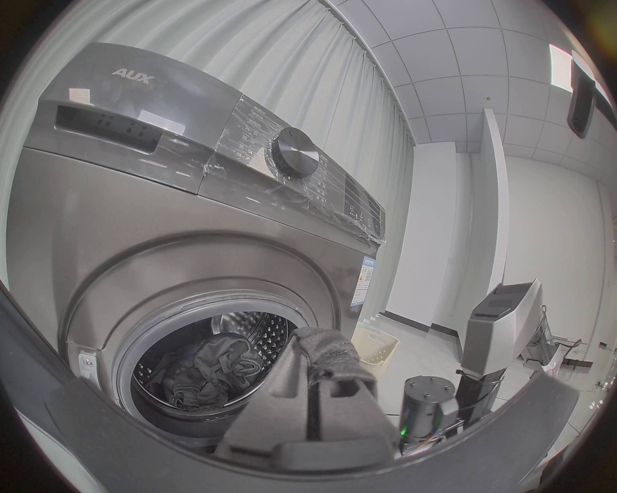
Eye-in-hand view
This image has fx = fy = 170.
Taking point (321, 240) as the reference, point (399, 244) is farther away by 1.943 meters.
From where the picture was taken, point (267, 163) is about 0.158 meters away.
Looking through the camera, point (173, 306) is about 0.130 meters away.
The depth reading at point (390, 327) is 1.877 meters.
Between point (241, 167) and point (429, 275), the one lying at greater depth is point (429, 275).
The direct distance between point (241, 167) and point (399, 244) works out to 2.451 meters.
